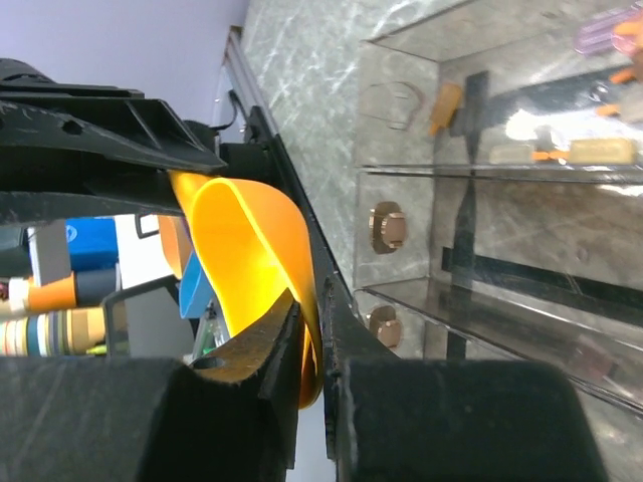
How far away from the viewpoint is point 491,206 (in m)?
0.250

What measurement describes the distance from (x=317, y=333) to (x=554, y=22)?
0.687 ft

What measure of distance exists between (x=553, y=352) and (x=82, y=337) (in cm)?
216.8

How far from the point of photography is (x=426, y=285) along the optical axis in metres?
0.293

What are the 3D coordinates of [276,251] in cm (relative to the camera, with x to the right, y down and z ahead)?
(-1.8, 0.4, 13.3)

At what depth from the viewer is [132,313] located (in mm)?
1438

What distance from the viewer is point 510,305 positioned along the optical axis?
0.793 feet

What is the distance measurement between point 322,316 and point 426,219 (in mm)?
207

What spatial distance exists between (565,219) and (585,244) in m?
0.017

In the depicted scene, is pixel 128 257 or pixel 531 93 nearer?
pixel 531 93

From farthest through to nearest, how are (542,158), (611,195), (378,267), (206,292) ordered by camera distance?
(206,292)
(378,267)
(542,158)
(611,195)

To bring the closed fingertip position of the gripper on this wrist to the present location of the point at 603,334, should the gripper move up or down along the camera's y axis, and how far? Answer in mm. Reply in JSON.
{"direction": "down", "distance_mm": 30}

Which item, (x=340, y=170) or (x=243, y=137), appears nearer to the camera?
(x=340, y=170)

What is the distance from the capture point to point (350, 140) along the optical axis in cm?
38.5

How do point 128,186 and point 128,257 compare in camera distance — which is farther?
point 128,257

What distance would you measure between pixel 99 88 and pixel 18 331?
83.89 inches

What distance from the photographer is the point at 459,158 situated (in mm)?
269

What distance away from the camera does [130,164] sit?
0.861 ft

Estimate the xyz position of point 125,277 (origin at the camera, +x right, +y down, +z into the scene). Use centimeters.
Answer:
(-123.8, 23.5, 238.7)

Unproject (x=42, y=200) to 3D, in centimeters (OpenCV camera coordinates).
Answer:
(-16.4, -2.2, 22.4)

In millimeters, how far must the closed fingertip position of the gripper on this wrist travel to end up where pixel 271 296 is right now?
45

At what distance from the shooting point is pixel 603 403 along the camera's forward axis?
0.200 meters

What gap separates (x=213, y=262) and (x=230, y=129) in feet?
1.844

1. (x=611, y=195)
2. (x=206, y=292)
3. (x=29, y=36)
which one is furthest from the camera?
(x=206, y=292)

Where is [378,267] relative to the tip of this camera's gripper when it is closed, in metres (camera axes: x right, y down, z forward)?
(0.040, 0.002, 0.131)

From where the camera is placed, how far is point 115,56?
2.121ft

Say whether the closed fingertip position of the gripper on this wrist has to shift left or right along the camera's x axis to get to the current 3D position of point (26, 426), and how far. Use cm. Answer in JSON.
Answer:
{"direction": "left", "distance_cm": 1.8}
